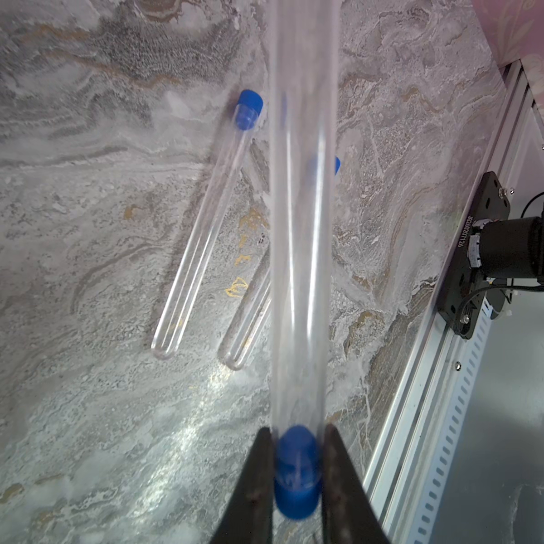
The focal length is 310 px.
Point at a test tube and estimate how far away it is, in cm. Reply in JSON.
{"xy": [236, 134], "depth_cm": 20.1}
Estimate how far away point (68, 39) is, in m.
0.152
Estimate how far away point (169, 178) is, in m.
0.178
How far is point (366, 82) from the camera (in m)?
0.274
